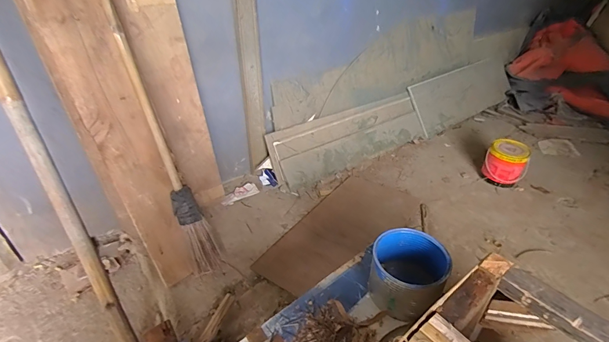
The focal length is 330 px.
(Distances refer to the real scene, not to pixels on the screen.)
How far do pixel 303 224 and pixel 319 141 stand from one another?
411mm

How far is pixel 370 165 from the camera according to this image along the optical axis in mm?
1541

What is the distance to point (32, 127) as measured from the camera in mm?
667

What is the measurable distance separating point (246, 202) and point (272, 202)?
10.7 centimetres

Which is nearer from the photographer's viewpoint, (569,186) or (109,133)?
(109,133)

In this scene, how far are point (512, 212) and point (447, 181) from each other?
11.03 inches

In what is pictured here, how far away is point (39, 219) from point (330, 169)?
3.478 ft

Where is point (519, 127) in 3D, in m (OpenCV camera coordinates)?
(1.208, -0.242, 1.825)

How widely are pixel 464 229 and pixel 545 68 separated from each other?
1651 millimetres

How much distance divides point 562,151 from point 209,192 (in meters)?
1.708

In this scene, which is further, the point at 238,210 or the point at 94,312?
the point at 238,210

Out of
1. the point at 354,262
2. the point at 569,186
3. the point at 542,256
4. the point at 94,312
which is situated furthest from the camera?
the point at 569,186

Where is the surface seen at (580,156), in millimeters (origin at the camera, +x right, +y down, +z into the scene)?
(1346, -72, 1589)

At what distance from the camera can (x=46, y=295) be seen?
1.007 m

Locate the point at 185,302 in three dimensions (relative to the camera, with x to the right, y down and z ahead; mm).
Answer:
(-348, 385, 950)

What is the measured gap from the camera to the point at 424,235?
721 mm

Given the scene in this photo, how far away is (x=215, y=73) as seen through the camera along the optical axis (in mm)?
1154

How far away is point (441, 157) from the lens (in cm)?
161.3

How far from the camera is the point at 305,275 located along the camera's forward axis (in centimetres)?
102.8

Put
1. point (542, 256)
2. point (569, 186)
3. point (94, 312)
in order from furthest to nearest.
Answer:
point (569, 186)
point (542, 256)
point (94, 312)

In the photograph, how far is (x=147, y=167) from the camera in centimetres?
90.5

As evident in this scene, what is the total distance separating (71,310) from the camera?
0.960 metres

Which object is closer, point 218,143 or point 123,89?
point 123,89
